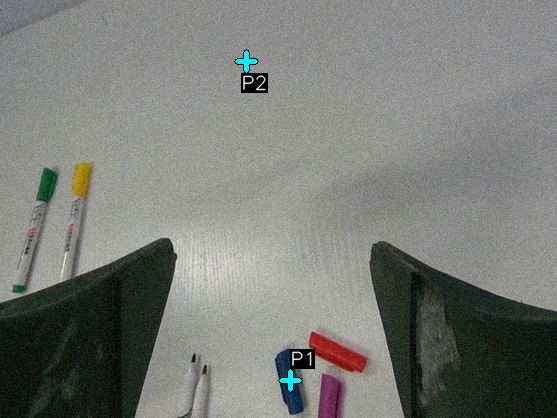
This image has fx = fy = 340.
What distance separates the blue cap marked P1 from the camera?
24.1 cm

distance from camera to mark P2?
36.8 cm

